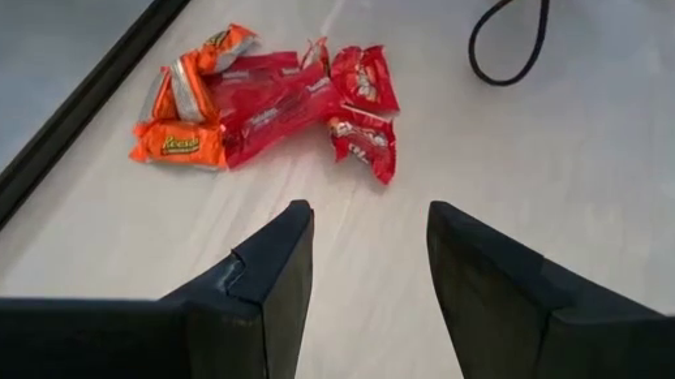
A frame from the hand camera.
[INFO] the orange packet located at [175, 142] camera depth: 14 in
[INFO] the orange packet located at [175, 142] tip-to-tip length: 3 in
